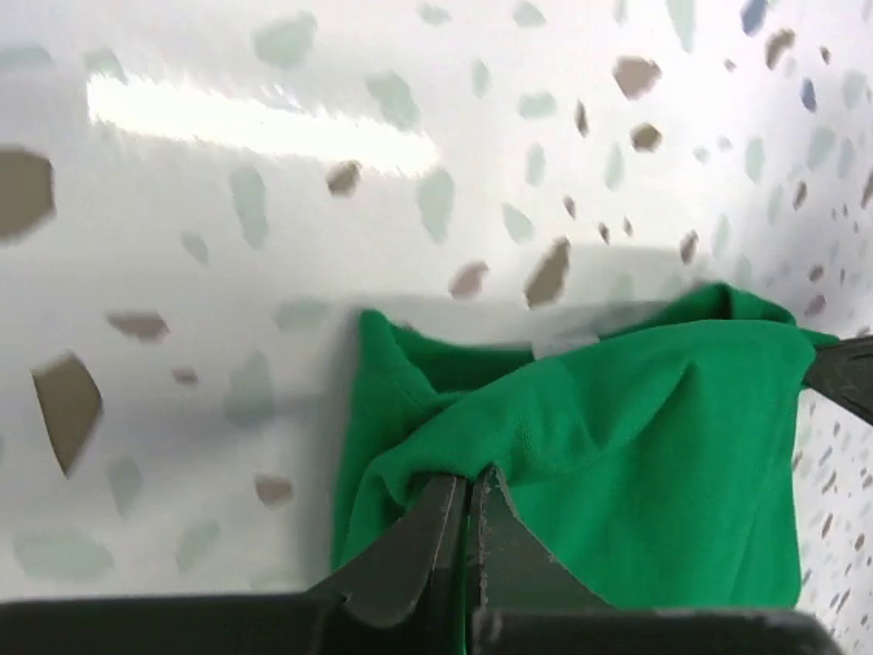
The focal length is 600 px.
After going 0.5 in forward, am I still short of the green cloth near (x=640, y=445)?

yes

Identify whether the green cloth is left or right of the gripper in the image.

The green cloth? right.

